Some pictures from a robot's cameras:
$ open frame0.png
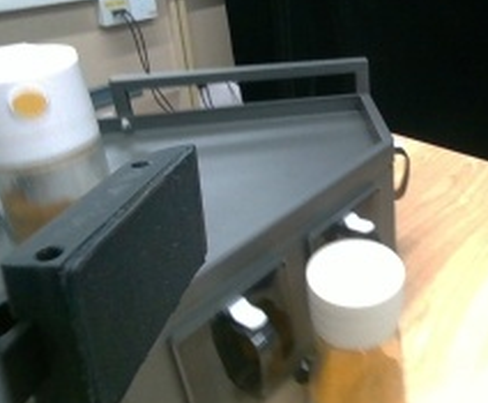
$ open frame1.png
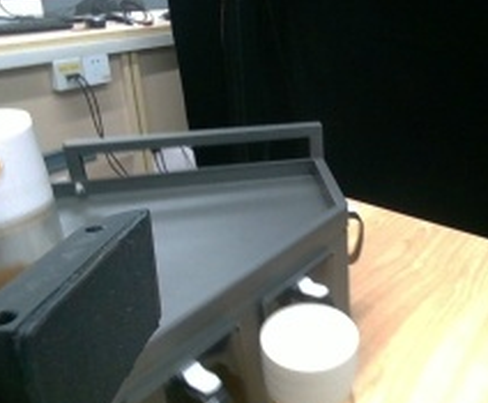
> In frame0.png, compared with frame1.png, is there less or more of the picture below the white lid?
More
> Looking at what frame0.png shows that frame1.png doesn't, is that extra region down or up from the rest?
Down
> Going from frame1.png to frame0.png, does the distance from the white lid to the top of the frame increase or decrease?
Decrease
